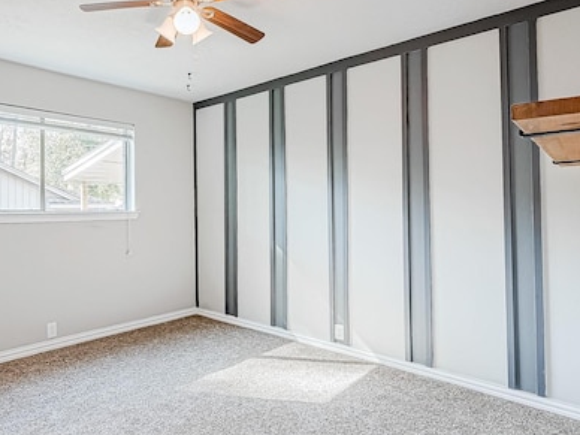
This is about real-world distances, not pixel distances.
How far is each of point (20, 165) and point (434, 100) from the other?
11.1 ft

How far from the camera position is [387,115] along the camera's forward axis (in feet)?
11.5

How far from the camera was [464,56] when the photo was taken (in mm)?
3132

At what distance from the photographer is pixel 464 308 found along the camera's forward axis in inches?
127

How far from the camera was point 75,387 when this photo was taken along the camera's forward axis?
2930mm

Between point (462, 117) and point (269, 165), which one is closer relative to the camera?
point (462, 117)

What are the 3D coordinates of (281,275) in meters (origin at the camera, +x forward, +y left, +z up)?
(4.25, 0.10, -0.55)

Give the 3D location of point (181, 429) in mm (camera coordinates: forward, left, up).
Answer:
(2464, 614, -1186)

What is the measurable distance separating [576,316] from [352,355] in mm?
1599

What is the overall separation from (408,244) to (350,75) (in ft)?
4.74

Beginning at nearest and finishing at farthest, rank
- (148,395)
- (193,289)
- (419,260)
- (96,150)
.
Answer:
(148,395) → (419,260) → (96,150) → (193,289)

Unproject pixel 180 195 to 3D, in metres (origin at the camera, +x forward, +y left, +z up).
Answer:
(4.83, 1.24, 0.25)

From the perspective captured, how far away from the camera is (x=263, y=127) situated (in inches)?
170

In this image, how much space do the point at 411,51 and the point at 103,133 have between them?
9.33ft

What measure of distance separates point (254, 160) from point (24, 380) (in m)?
2.71

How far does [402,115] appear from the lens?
3.41 m

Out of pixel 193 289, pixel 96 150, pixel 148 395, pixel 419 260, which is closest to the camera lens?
pixel 148 395

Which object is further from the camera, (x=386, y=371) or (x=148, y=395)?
(x=386, y=371)

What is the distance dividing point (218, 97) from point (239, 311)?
229cm

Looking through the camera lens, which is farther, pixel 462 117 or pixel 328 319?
pixel 328 319

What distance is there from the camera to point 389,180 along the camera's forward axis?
351cm

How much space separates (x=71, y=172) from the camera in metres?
3.89

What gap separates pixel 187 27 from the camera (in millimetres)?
2129
